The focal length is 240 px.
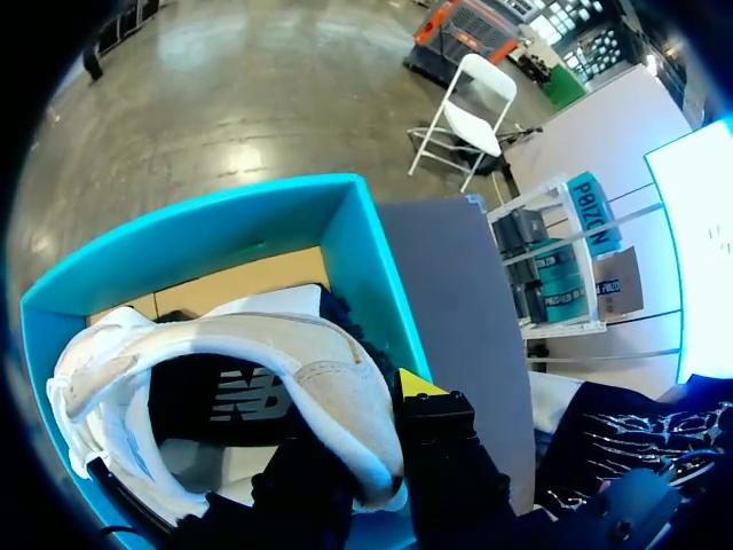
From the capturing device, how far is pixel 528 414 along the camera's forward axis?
15.13 inches

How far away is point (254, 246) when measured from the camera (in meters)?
0.203

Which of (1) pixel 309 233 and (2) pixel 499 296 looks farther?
(2) pixel 499 296

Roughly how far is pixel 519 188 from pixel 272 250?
216.9cm

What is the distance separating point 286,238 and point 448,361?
0.267 metres

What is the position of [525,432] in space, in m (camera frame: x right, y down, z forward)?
(0.303, 0.320, 0.372)

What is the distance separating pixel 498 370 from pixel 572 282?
1.124 metres

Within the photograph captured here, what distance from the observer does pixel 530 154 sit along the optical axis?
5.108 ft

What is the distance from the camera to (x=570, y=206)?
896mm

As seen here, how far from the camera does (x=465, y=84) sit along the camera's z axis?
72.37 inches

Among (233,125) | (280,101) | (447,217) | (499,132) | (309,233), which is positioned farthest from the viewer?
(499,132)

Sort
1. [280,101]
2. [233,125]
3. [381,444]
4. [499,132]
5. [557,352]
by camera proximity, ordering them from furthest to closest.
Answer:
[499,132]
[557,352]
[280,101]
[233,125]
[381,444]

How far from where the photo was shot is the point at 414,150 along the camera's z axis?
1.475 metres

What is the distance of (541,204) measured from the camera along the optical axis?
49.49 inches

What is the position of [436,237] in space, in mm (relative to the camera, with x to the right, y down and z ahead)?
(84, -68, 363)

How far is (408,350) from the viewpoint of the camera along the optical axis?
0.150m

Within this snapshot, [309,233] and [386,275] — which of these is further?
[309,233]

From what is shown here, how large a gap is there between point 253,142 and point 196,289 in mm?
1251

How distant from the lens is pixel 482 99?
7.427ft

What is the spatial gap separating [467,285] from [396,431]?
319 mm

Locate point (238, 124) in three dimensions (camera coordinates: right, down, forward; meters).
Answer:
(-0.848, -0.929, 1.009)

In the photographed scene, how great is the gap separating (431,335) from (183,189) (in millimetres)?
1304

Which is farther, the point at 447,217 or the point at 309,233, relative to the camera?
the point at 447,217
